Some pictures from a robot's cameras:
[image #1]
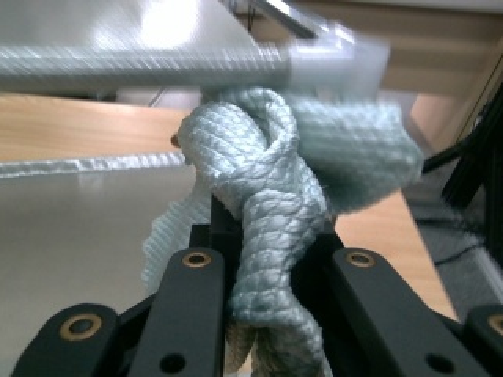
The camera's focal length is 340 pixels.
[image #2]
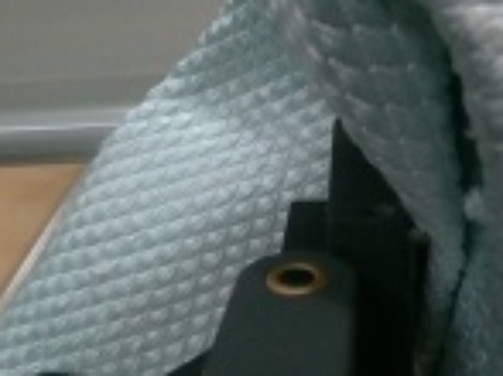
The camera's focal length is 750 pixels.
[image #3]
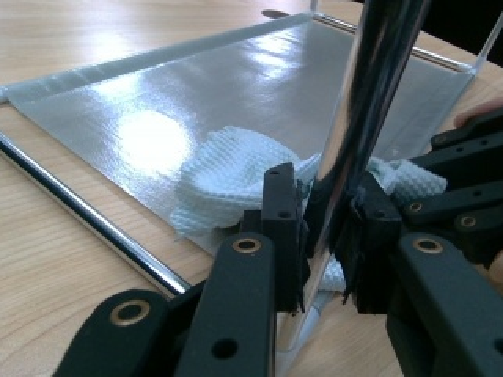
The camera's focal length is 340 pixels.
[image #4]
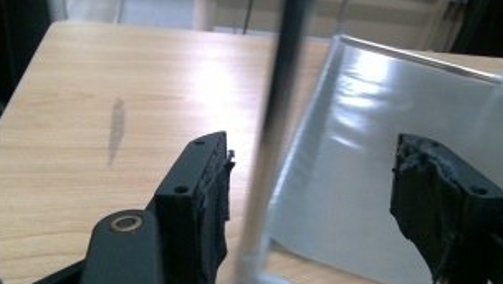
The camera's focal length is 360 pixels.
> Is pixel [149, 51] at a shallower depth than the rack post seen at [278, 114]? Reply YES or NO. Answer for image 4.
NO
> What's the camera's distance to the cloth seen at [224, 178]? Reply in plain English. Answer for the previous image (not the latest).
The camera is 15.2 centimetres from the cloth seen at [224, 178].
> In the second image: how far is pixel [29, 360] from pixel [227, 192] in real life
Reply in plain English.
Somewhere around 3.2 centimetres.
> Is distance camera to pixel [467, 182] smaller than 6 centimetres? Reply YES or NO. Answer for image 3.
NO
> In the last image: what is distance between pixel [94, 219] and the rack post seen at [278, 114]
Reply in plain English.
Roughly 11.9 centimetres in a straight line.
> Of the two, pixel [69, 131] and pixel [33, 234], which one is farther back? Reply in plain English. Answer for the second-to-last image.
That's pixel [69, 131].
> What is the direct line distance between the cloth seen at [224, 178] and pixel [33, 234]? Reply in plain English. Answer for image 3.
They're about 10.4 centimetres apart.
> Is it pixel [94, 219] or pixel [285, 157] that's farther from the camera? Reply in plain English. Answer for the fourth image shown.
That's pixel [285, 157].
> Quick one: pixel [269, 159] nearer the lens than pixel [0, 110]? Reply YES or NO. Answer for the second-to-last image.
YES
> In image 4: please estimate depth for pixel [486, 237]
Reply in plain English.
I'd say 7.0 centimetres.
